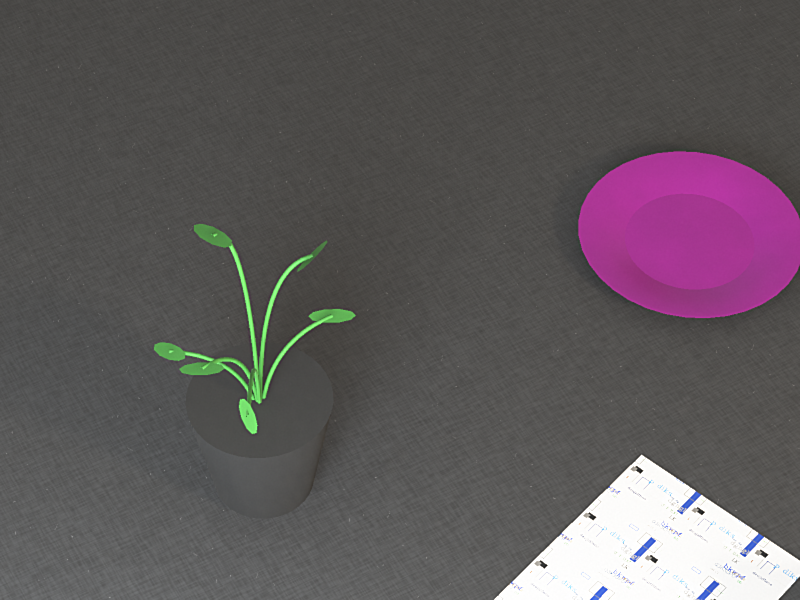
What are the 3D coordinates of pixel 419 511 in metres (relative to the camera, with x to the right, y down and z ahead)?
(0.020, 0.216, 2.364)

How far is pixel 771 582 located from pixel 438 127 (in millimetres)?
716

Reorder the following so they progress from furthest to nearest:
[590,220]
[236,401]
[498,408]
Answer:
[590,220] → [498,408] → [236,401]

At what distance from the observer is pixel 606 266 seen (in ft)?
8.415

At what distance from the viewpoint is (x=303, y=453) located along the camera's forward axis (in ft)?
7.442

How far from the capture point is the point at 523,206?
264.3 centimetres

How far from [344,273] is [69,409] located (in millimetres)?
346

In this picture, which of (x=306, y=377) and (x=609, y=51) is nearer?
(x=306, y=377)

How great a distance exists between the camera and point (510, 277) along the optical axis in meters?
2.573

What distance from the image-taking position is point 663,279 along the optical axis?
2.567m

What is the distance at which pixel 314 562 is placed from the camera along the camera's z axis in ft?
7.618

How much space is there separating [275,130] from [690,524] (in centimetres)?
71.4

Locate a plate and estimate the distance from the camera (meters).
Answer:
(690, 234), 2.612 meters

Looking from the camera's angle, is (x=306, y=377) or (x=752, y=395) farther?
(x=752, y=395)

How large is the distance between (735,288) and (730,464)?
0.237 meters

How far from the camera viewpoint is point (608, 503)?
237.2 centimetres

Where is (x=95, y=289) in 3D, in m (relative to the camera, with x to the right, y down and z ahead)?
(-0.336, -0.012, 2.556)

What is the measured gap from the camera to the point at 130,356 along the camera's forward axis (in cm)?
249.4
